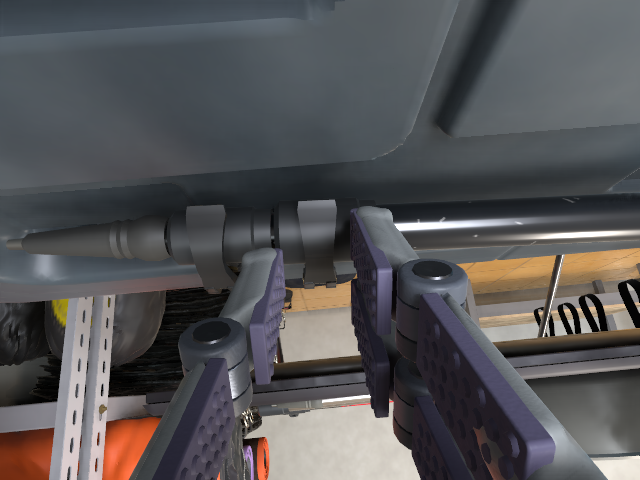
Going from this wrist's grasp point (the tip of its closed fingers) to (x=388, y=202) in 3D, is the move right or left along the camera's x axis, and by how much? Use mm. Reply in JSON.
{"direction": "right", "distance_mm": 29}

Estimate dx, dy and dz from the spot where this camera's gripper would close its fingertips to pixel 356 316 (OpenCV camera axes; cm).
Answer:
(1.3, 0.9, 1.1)

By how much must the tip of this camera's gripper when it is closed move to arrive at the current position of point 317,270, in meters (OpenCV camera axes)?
(-0.001, -0.006, 0.026)

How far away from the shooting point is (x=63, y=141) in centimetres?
9.5

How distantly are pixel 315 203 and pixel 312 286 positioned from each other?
0.039 meters

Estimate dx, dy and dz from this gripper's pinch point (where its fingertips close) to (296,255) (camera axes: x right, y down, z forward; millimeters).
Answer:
(-8, -11, 23)

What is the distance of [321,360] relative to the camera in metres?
0.358

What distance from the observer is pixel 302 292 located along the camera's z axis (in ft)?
7.807

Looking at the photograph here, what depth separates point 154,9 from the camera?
0.069 m

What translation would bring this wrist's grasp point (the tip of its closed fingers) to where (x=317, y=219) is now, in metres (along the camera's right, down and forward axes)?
(0.000, -0.024, 0.016)

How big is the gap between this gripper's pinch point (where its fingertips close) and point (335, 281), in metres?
0.035

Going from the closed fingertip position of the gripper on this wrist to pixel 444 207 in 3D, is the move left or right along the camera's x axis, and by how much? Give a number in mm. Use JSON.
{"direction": "right", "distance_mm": 47}

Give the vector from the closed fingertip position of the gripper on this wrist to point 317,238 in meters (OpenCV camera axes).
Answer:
(0.000, -0.018, 0.016)

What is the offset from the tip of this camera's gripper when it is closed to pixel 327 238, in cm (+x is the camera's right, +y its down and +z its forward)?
(0.3, -1.8, 1.6)

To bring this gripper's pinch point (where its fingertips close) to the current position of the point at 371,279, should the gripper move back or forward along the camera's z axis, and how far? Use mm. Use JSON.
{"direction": "back", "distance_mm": 28}

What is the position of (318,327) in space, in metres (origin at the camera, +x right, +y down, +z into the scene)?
(-0.011, 0.616, 2.915)

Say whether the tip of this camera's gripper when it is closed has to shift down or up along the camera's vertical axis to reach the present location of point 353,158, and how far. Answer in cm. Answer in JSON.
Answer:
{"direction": "up", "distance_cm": 3.9}

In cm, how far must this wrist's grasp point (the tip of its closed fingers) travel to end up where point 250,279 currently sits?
2.3
